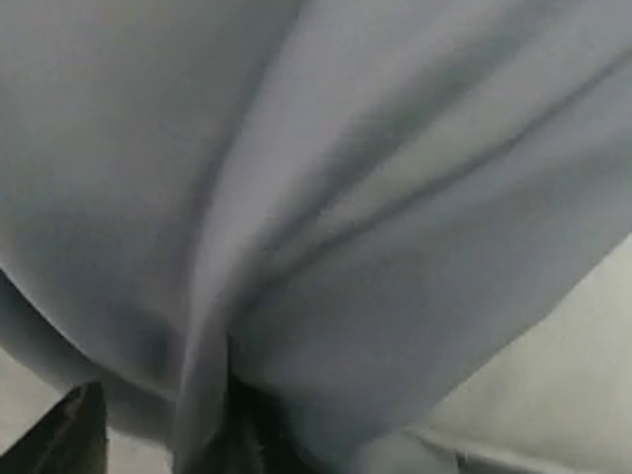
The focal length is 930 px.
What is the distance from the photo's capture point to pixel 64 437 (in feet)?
0.368

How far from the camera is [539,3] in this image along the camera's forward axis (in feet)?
0.311

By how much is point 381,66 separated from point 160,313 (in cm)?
5.6

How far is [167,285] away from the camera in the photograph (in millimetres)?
133

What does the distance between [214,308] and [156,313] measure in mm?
20

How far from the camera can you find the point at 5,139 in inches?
4.75

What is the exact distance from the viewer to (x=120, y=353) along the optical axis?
14.1cm

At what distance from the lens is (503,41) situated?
0.319ft

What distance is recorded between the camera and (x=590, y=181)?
10.6 centimetres

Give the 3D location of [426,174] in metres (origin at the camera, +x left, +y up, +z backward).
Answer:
(-0.012, 0.007, -0.108)

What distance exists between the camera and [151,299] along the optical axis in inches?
5.35

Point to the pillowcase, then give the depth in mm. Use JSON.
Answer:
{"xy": [226, 76], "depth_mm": 113}

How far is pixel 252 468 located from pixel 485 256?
3.7 centimetres

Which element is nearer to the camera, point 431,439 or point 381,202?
point 381,202

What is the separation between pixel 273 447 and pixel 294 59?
1.81 inches

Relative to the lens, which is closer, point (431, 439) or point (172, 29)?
point (172, 29)

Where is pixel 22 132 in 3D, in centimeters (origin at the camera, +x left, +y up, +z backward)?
(3.9, 1.4, -12.0)
